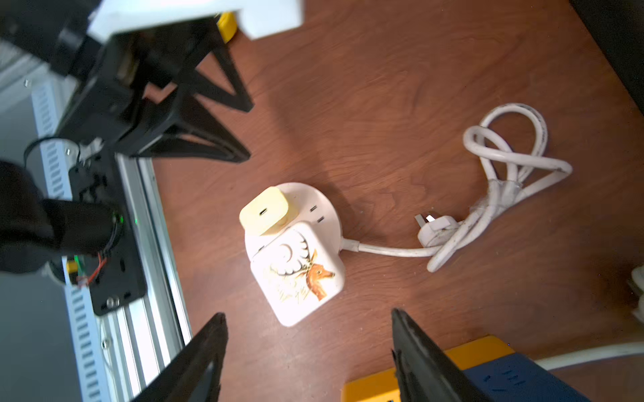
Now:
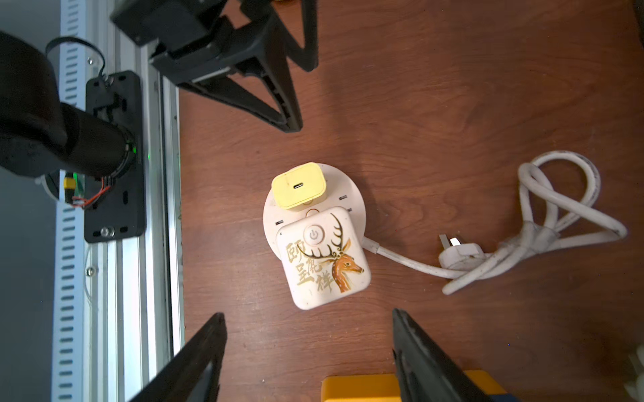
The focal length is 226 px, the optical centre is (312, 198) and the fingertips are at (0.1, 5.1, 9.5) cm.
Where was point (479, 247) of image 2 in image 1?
[451, 217]
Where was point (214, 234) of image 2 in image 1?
[210, 275]
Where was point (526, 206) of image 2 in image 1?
[487, 165]
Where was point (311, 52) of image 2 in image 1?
[241, 95]
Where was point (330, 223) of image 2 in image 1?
[295, 239]
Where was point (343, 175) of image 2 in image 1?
[308, 187]
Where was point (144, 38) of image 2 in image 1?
[87, 139]
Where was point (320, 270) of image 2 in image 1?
[296, 285]
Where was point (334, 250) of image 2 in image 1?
[304, 262]
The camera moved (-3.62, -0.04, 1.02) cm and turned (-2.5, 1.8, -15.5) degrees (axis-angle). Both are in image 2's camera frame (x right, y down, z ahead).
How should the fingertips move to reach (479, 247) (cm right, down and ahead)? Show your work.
Match in image 1: (451, 217)
Lens distortion: small
Without the rotation = (451, 217) rotated by (2.5, -1.8, 15.5) degrees = (432, 242)
Disparity in x = 432 − 479 = -47 px
Pixels from centre = 432 − 312 = 120 px
Depth = (focal length × move right − pixels from centre × move ahead) ÷ disparity = (226 × (-3.62) − 120 × 1.02) ÷ (-47) = (-818.12 − 122.4) ÷ (-47) = -940.52 ÷ (-47) = 20.0 cm
Right of the camera ≈ 14.9 cm
Down from the camera ≈ 4.1 cm
From the fingertips = (right, down, depth) − fingertips = (14.9, 4.1, 20.0) − (0.1, 5.1, 9.5) = (14.8, -1.0, 10.5) cm
Between the fingers? no
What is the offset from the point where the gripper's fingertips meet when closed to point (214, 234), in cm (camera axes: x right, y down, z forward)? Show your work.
Match in image 1: (210, 275)
Lens distortion: small
Without the rotation = (210, 275) rotated by (2.5, -1.8, 15.5) degrees = (187, 234)
Disparity in x = 187 − 214 = -27 px
Pixels from centre = 187 − 312 = -125 px
Depth = (focal length × move right − pixels from centre × move ahead) ÷ disparity = (226 × (-3.62) − (-125) × 1.02) ÷ (-27) = (-818.12 − (-127.5)) ÷ (-27) = -690.62 ÷ (-27) = 25.6 cm
Right of the camera ≈ -11.1 cm
Down from the camera ≈ 3.8 cm
From the fingertips = (right, down, depth) − fingertips = (-11.1, 3.8, 25.6) − (0.1, 5.1, 9.5) = (-11.2, -1.3, 16.1) cm
Between the fingers? no
